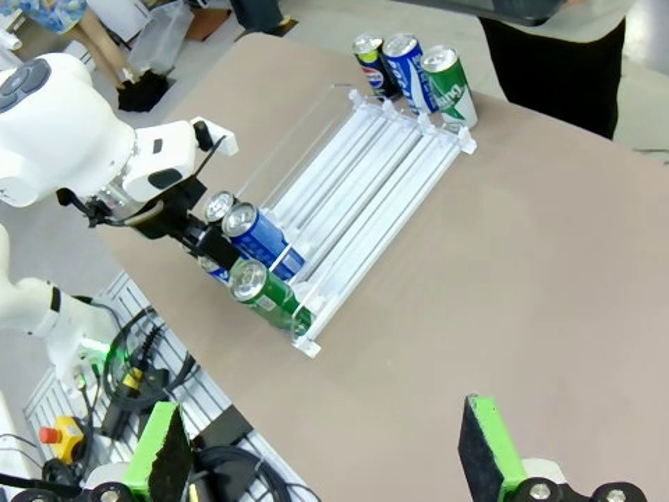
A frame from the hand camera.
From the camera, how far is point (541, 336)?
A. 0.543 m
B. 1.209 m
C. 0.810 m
A. 0.543 m
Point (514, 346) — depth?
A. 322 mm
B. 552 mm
B. 552 mm
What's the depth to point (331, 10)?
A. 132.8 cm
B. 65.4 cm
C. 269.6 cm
C. 269.6 cm
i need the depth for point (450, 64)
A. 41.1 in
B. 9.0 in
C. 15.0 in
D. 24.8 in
D. 24.8 in
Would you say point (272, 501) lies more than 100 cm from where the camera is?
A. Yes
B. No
B. No
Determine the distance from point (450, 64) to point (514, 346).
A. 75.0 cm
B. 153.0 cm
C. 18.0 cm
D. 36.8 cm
D. 36.8 cm
